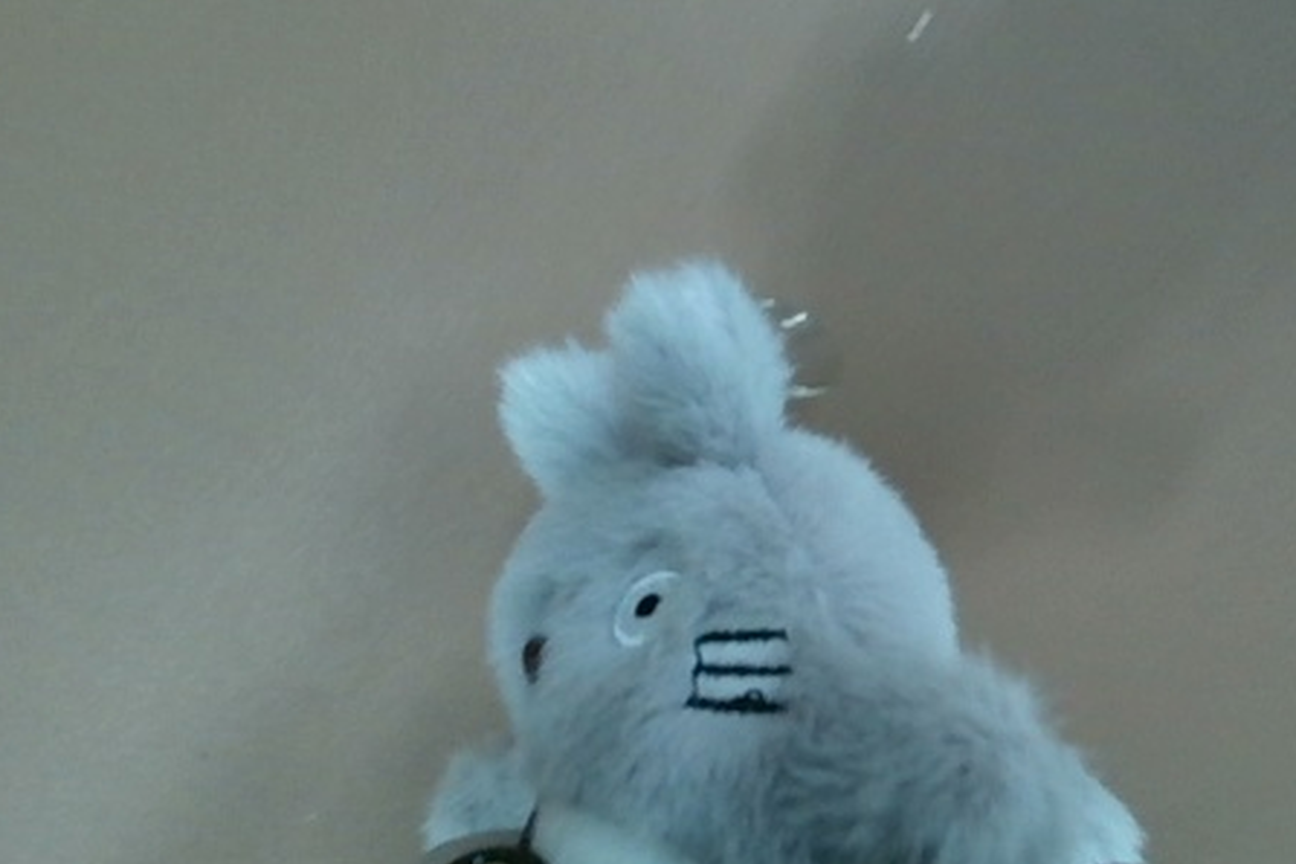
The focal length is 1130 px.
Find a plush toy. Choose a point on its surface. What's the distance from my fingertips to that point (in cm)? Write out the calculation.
Where the fingertips would meet: at (730, 775), depth: about 16.4 cm
Plush toy: at (743, 688), depth: about 12.1 cm
Forward = object depth - fingertip depth = 12.1 - 16.4 = -4.3 cm
Right of the fingertips: about 0.4 cm
Down from the fingertips: about -2.5 cm
Total distance = sqrt(forward^2 + right^2 + down^2) = sqrt((-4.3)^2 + 0.4^2 + (-2.5)^2) = 5.0 cm
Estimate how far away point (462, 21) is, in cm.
23.3
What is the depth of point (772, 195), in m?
0.242
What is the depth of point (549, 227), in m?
0.242
